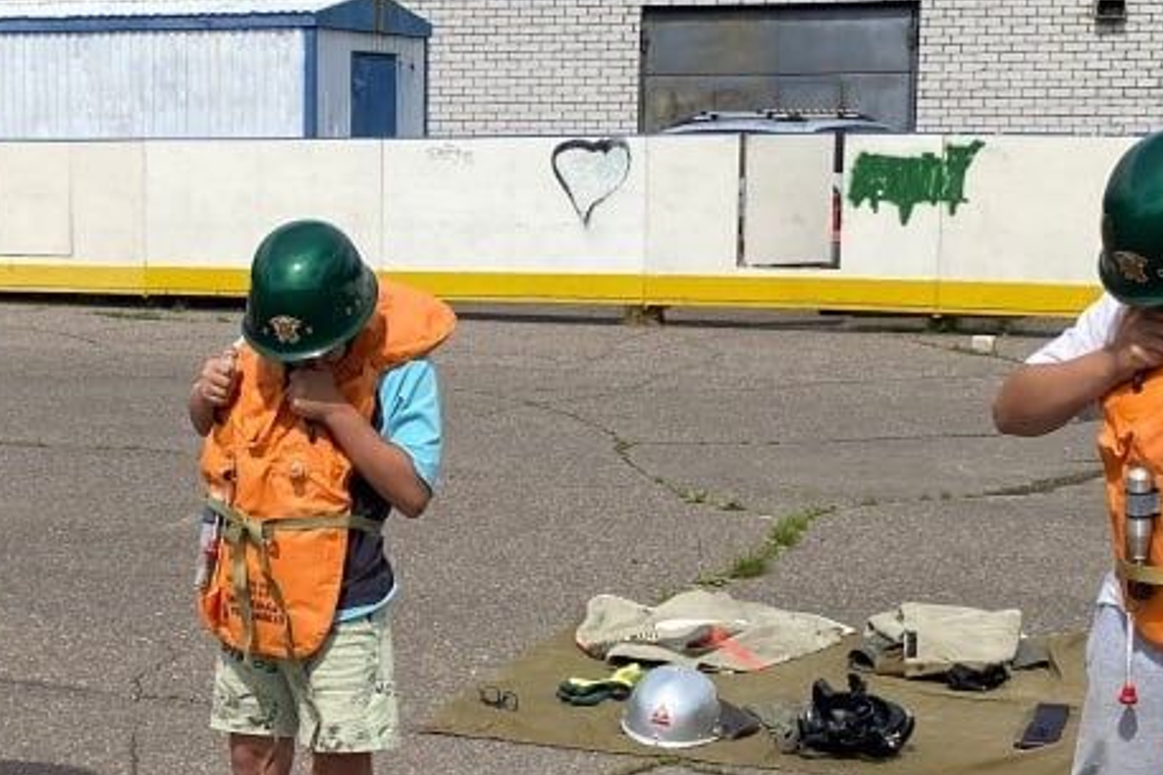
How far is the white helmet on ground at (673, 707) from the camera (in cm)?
644.3
